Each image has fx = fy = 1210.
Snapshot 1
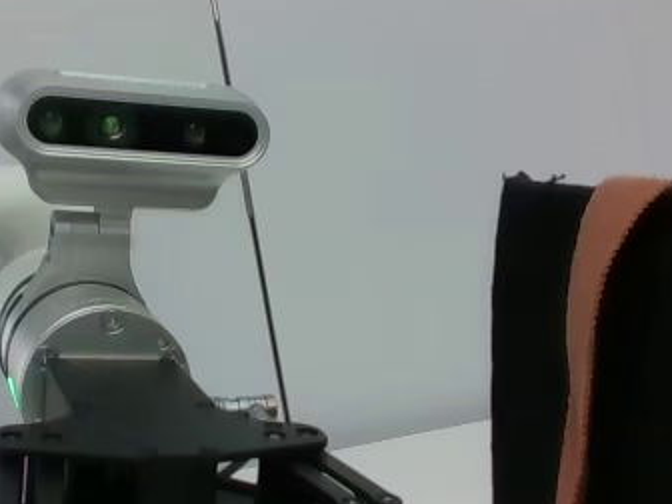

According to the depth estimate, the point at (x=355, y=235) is 32.9 in from the camera.
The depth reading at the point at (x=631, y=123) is 33.7 in.
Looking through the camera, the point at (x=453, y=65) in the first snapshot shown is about 32.8 in away.
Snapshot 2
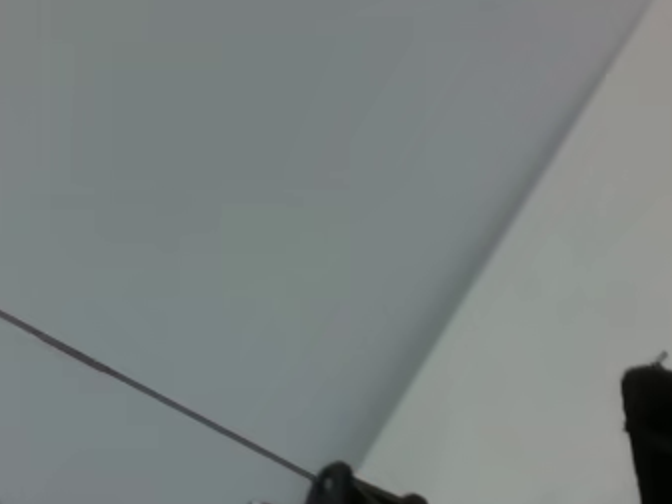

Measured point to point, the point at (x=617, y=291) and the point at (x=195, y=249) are 9.5 in apart.
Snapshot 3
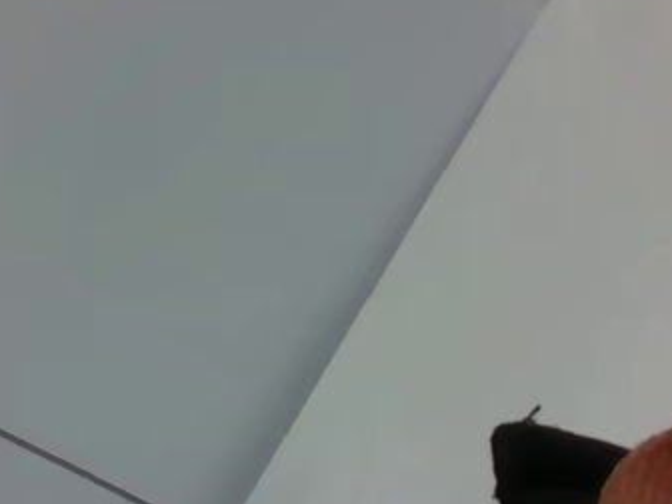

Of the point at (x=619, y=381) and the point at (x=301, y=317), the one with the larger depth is the point at (x=301, y=317).
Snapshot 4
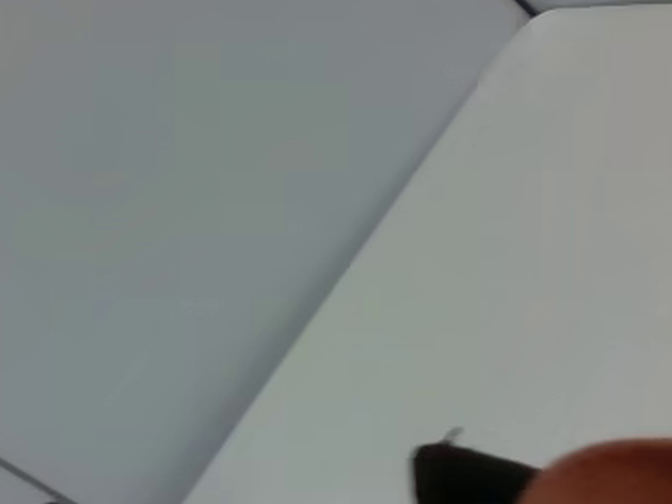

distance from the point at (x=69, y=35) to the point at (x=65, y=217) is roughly 4.0 in
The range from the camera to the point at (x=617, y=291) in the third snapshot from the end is 25.1 in.
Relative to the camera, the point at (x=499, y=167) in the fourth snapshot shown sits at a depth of 26.0 in.
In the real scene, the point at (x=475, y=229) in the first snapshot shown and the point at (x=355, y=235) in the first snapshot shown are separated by 3.3 in, point to point.
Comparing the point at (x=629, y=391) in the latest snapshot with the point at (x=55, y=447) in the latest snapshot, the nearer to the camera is the point at (x=629, y=391) in the latest snapshot.
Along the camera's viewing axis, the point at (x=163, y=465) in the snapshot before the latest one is 28.1 in out.
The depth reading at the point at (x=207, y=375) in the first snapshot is 32.6 in.
